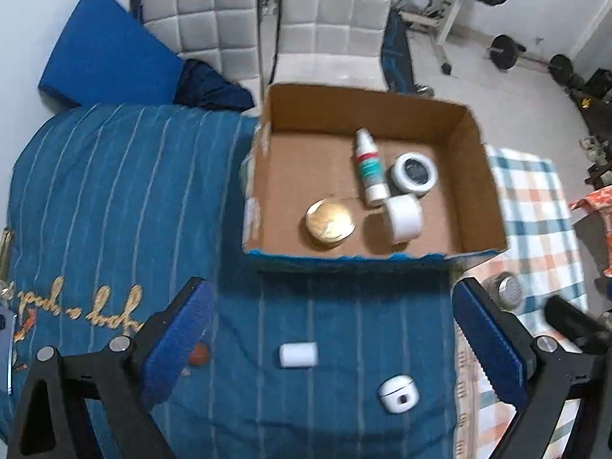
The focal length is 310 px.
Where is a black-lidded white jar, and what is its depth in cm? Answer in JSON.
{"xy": [414, 173], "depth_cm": 47.5}
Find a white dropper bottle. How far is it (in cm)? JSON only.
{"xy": [369, 166], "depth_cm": 47.2}
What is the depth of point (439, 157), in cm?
53.0
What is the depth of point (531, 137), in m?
1.70
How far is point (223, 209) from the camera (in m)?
0.43
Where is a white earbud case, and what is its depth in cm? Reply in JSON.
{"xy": [397, 394], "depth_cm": 33.3}
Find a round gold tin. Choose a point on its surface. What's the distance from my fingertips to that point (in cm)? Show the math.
Where the fingertips would meet: at (330, 271), depth ≈ 13.1 cm
Round gold tin: at (330, 225), depth ≈ 41.4 cm
Forward = object depth − fingertip depth = 41.4 − 13.1 = 28.3 cm
Right of the fingertips ≈ -0.1 cm
Down from the fingertips ≈ 1.1 cm
Distance = √(forward² + right² + down²) = √(28.3² + (-0.1)² + 1.1²) = 28.3 cm
